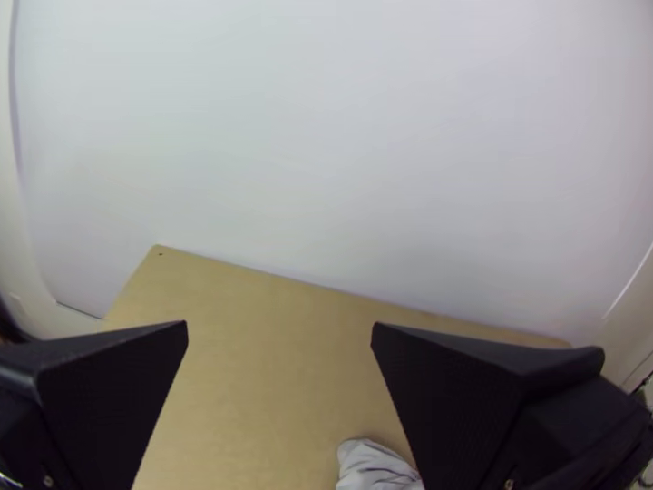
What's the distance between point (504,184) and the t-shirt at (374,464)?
51.9 cm
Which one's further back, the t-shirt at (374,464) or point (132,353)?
the t-shirt at (374,464)
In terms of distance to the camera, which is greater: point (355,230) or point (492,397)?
point (355,230)
